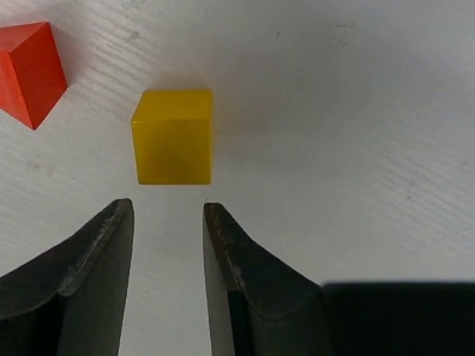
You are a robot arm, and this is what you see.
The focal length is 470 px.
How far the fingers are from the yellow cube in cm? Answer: 2.4 centimetres
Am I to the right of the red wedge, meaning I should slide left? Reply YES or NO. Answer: YES
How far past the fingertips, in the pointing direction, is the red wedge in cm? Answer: 2.1 centimetres
